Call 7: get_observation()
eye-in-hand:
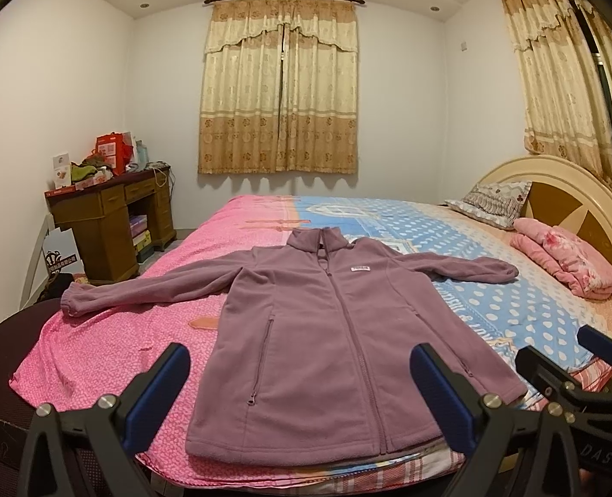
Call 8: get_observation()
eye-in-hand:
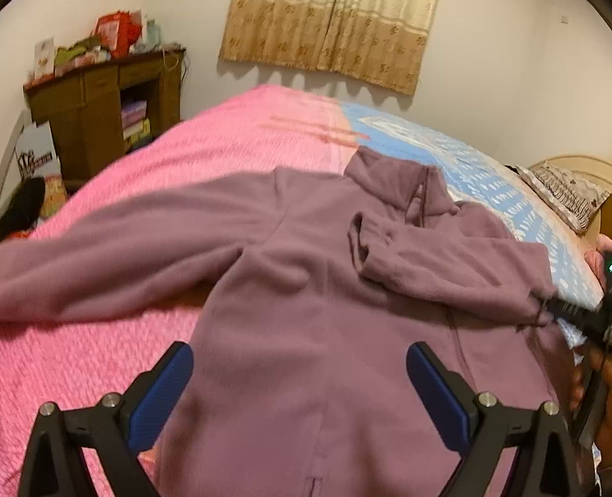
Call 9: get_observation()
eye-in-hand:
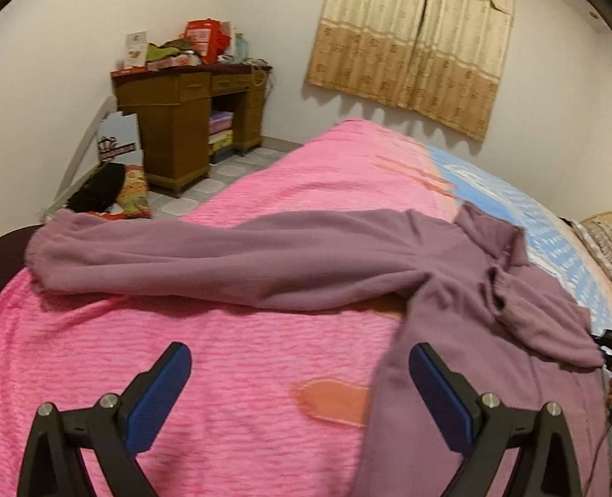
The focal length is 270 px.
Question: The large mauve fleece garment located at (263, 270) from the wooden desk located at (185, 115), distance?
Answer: 130.3 cm

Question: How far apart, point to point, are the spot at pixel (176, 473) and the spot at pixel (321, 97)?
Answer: 217.1 cm

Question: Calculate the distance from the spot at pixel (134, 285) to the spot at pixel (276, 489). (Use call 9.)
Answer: 17.7 cm

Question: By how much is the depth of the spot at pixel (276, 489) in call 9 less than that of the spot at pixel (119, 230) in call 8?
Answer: 7.3 cm

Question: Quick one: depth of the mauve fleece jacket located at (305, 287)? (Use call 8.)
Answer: 19.7 cm

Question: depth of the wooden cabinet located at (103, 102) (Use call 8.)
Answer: 86.8 cm

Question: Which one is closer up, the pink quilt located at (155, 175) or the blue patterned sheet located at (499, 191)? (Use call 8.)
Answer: the pink quilt

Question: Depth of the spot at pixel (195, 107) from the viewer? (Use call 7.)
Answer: 199.6 cm

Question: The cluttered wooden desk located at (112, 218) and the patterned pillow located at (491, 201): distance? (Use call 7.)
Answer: 246.9 cm

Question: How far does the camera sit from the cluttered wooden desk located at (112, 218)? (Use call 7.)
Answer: 132.6 cm

